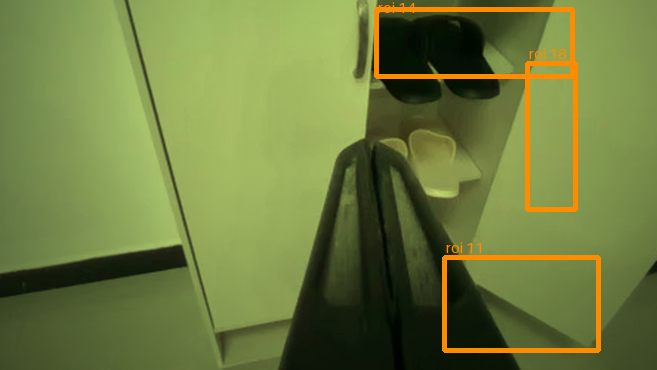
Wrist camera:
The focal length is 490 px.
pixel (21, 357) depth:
80.1 cm
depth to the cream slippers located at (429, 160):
71.5 cm
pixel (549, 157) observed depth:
58.4 cm
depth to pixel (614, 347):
86.1 cm
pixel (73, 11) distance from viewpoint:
59.8 cm
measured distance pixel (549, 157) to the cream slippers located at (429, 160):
17.6 cm
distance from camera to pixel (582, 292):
65.8 cm
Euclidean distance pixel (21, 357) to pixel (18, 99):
43.2 cm
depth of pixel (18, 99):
65.4 cm
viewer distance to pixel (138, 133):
72.9 cm
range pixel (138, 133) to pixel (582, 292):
66.8 cm
